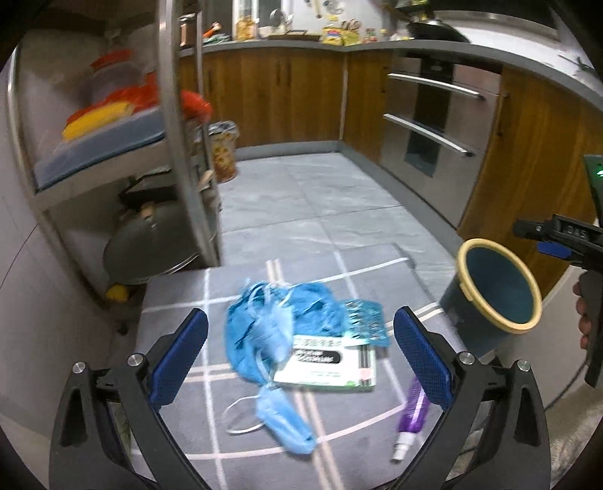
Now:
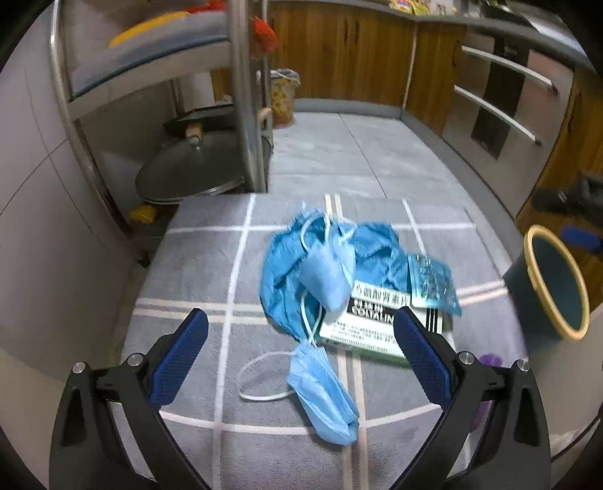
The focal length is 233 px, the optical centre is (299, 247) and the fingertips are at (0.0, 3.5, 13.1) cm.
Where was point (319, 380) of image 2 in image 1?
[278, 411]
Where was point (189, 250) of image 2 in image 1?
[164, 325]
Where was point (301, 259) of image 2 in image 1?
[251, 324]
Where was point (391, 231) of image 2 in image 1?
[322, 287]
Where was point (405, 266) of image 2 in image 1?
[338, 313]
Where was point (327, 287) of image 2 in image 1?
[272, 347]
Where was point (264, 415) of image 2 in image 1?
[248, 443]
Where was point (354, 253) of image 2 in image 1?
[291, 313]
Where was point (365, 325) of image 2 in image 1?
[310, 367]
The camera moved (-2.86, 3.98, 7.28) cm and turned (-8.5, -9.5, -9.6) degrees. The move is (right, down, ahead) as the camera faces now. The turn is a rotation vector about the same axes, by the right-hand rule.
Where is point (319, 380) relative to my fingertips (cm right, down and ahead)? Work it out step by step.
Same point in image 1: (278, 411)
Lens distortion: too large to triangulate
Depth ≈ 15.7 cm
Right of the camera ≈ 1.5 cm
Down from the camera ≈ 10.2 cm
From the fingertips = (right, down, depth) - fingertips = (1.5, 10.2, 15.7) - (0.0, 3.5, 13.1) = (1.5, 6.7, 2.6) cm
Between the fingers? no
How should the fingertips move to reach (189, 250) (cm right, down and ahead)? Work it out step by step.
Same point in image 1: (164, 325)
Lens distortion: too large to triangulate
Depth ≈ 28.7 cm
Right of the camera ≈ -14.8 cm
Down from the camera ≈ 0.4 cm
From the fingertips = (right, down, depth) - fingertips = (-14.8, 0.4, 28.7) - (0.0, 3.5, 13.1) = (-14.8, -3.1, 15.6) cm
Between the fingers? no
